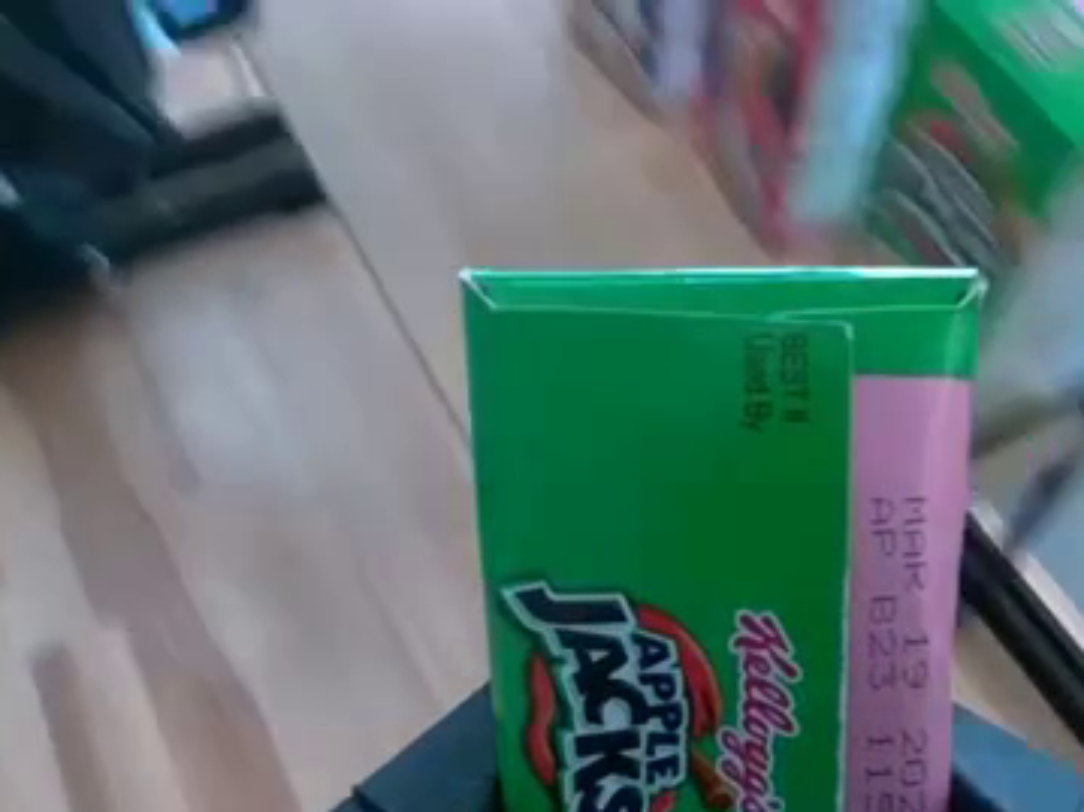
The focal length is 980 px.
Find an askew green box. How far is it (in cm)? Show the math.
Location: (723, 409)
Opposite edges: (493, 677), (946, 677)
Span in pixels = 946 - 493 = 453 px
Actual span ≈ 3.4 cm
Distance = focal length × actual span / span in pixels = 980 × 3.4 / 453 = 7.4 cm
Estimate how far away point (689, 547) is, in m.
0.071
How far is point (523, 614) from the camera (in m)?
0.073
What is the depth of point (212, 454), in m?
0.508
